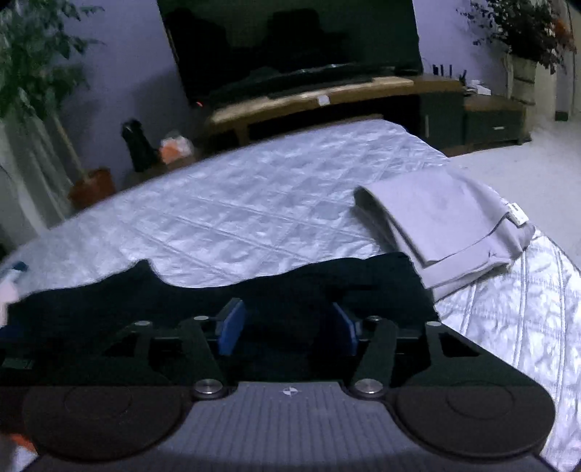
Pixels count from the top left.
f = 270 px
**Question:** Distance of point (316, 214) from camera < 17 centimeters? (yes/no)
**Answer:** no

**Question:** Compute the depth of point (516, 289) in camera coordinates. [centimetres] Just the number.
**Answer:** 16.9

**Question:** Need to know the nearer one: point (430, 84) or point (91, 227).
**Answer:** point (91, 227)

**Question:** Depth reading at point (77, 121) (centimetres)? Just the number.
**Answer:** 103.9

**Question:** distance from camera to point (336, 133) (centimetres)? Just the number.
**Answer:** 49.4

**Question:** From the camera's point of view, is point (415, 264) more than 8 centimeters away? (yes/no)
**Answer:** yes

